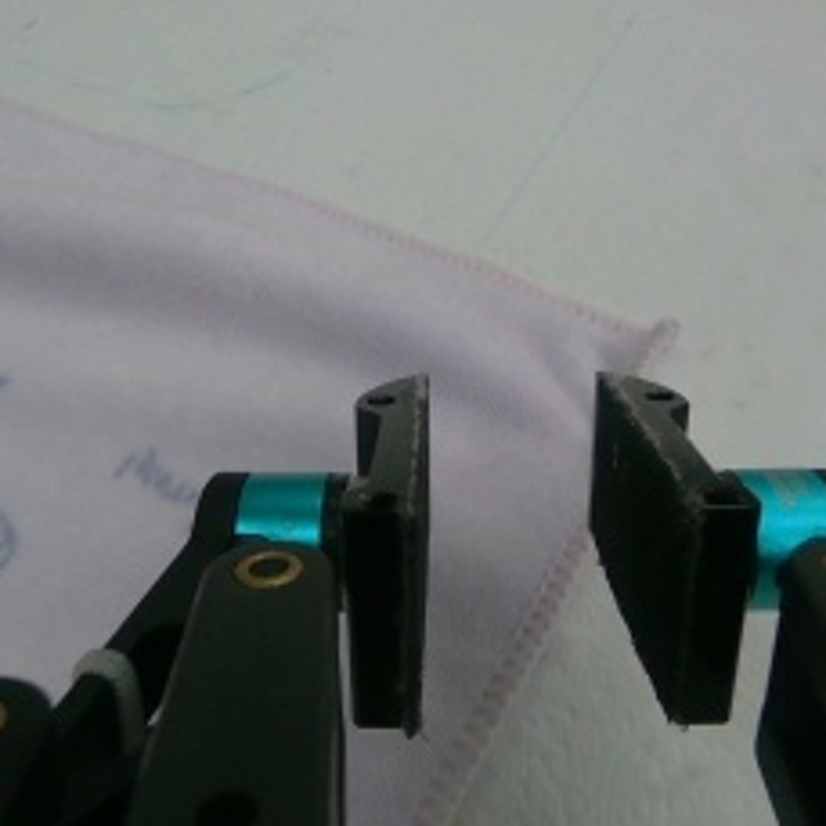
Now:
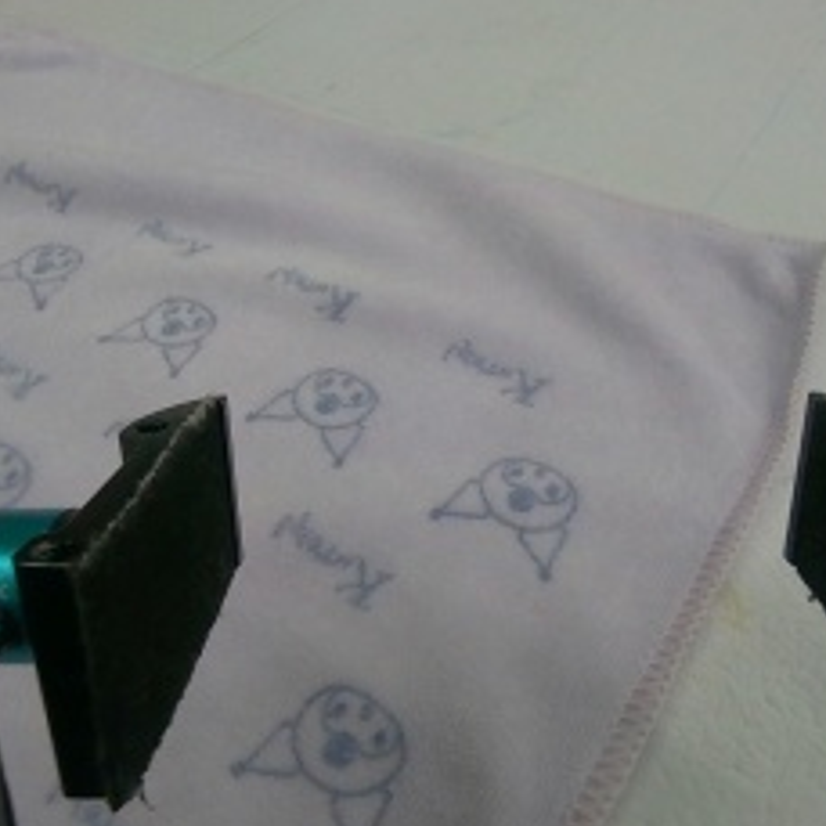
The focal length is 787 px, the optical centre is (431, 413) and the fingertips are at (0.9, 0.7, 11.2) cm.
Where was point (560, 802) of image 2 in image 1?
out of view
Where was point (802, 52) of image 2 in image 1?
[632, 0]
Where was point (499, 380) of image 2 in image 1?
[185, 510]
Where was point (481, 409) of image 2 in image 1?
[155, 556]
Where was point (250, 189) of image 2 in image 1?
out of view
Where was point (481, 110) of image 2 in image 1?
[222, 76]
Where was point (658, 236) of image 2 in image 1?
[440, 289]
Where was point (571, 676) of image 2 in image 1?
out of view
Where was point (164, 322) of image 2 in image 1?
out of view
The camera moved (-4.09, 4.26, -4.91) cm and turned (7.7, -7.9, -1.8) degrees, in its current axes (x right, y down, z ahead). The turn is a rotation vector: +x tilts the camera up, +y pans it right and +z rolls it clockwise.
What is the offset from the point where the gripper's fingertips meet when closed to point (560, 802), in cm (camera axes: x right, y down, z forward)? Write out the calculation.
Same point in image 1: out of view, so can't triangulate
Estimated depth: about 12.9 cm
Right of the camera = (x - centre x) * depth / focal length = (560 - 431) * 12.9 / 787 = 2.1 cm
Down from the camera = (y - centre y) * depth / focal length = (802 - 413) * 12.9 / 787 = 6.4 cm
Offset = (right, down, depth) - fingertips = (2.1, 6.4, 12.9) - (0.9, 0.7, 11.2) = (1.2, 5.7, 1.7) cm
If I closed now, would that point be between the fingertips? no
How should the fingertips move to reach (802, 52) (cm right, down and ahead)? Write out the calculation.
Same point in image 1: (632, 0)
Lens distortion: small
With the camera's turn undone = (632, 0) rotated by (-7.7, 7.9, 1.8) degrees = (748, 120)
Shift in y = 120 - 52 = 68 px
Pixels from centre = 120 - 413 = -293 px
Depth = (focal length * move down - pixels from centre * move ahead) / shift = (787 * 4.26 - (-293) * (-4.91)) / 68 = (3352.62 - 1438.63) / 68 = 1913.99 / 68 = 28.1 cm
Right of the camera: about 13.4 cm
Down from the camera: about -13.0 cm
Offset = (right, down, depth) - fingertips = (13.4, -13.0, 28.1) - (0.9, 0.7, 11.2) = (12.5, -13.7, 16.9) cm
If I closed now, would that point be between the fingertips? no
